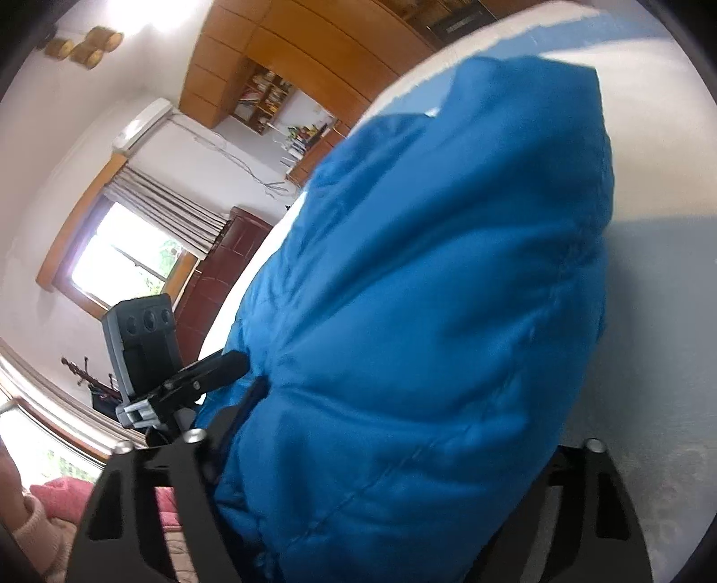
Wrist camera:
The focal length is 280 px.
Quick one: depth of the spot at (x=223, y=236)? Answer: 2388 mm
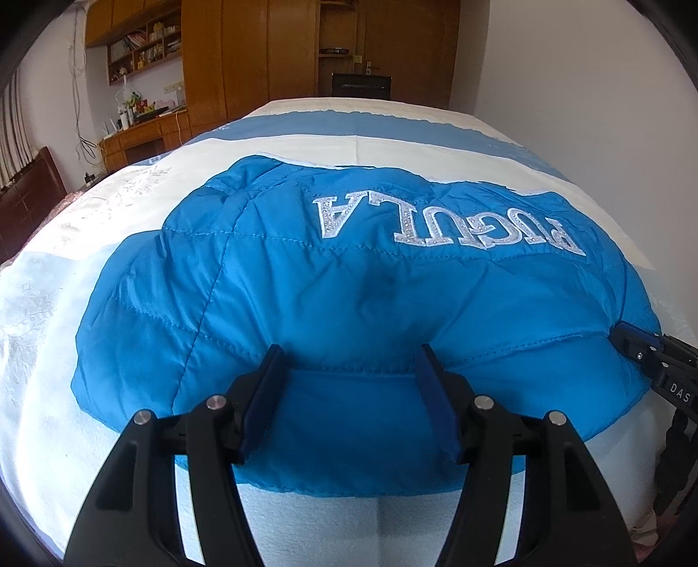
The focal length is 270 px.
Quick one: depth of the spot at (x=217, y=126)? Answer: 1669 mm
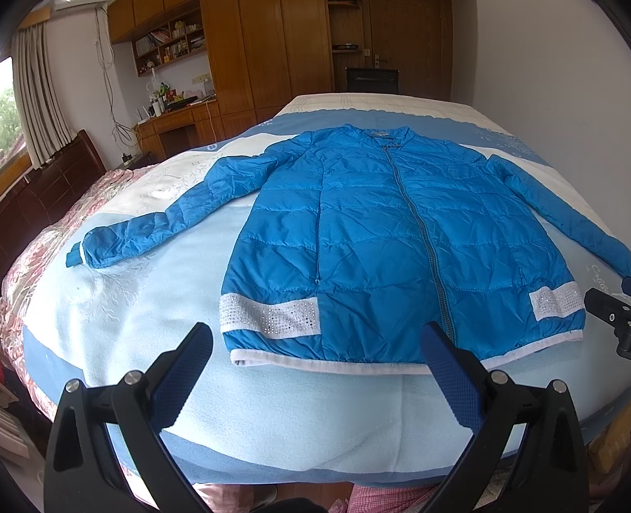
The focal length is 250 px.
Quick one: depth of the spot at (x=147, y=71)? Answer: 1788 mm
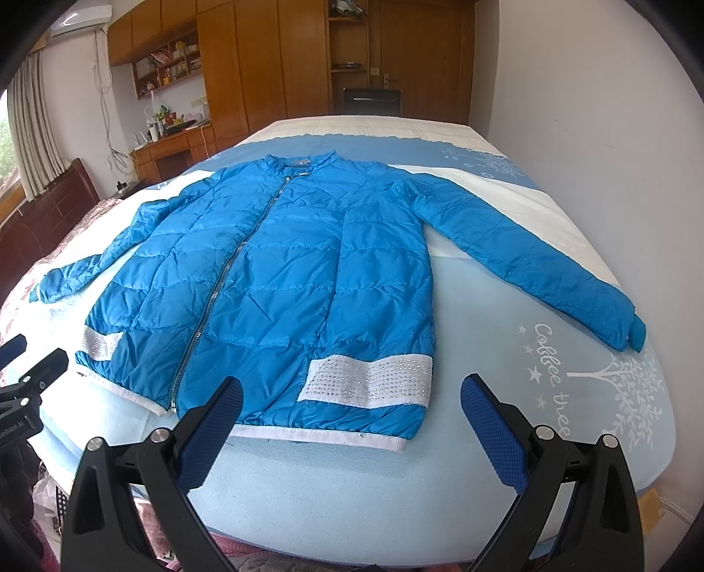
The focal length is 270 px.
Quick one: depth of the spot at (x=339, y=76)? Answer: 1679 mm
